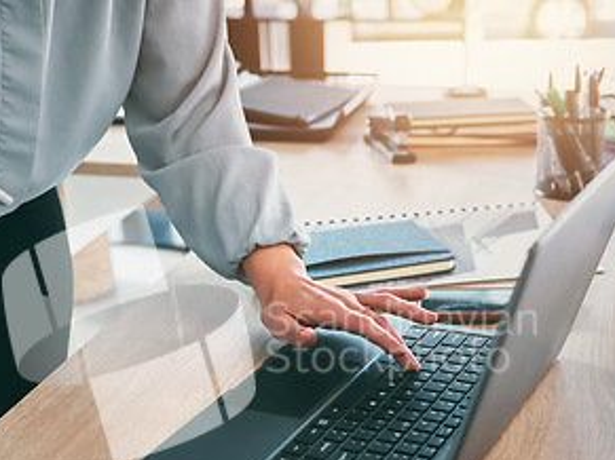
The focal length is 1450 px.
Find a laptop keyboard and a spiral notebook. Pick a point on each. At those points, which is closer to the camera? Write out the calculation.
Laptop keyboard: pixel (387, 423), depth: about 116.0 cm
Spiral notebook: pixel (466, 239), depth: about 153.2 cm
Comparison: 116.0 < 153.2
Answer: laptop keyboard
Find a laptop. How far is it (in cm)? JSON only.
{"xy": [389, 410], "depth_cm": 117.9}
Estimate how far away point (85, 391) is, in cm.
125.8
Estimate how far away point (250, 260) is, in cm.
138.3
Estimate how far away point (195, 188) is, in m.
1.415
